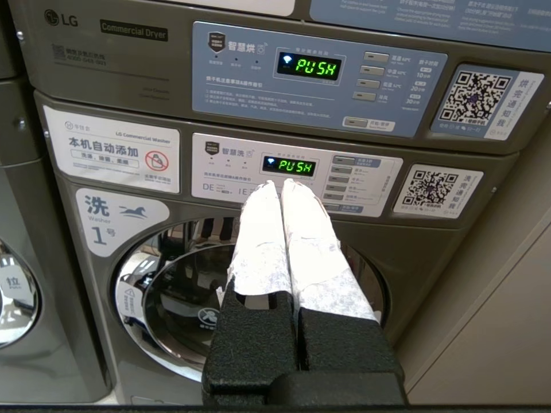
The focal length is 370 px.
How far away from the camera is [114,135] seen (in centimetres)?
48.8

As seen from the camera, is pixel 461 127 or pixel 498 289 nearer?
pixel 461 127

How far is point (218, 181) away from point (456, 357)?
0.645 m

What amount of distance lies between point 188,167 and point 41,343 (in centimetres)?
67.8

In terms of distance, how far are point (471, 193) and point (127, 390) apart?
0.950 meters

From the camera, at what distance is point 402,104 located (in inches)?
17.90

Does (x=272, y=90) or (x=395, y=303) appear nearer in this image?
(x=272, y=90)

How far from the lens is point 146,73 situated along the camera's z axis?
43.1cm

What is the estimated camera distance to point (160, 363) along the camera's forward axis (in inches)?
33.44

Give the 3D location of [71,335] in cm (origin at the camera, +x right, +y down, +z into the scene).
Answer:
(-48.8, 30.8, 85.7)

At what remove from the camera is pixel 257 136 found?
1.584 ft

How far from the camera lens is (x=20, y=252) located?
26.19 inches

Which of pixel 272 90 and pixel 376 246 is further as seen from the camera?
pixel 376 246

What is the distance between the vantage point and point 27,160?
1.846ft

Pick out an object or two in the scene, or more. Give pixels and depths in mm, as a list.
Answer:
- beige wall (540,287): 664 mm

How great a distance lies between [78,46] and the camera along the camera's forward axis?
0.415 metres

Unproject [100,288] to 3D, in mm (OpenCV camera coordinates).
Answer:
(-341, 159, 706)

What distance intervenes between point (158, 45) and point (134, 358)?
0.733m
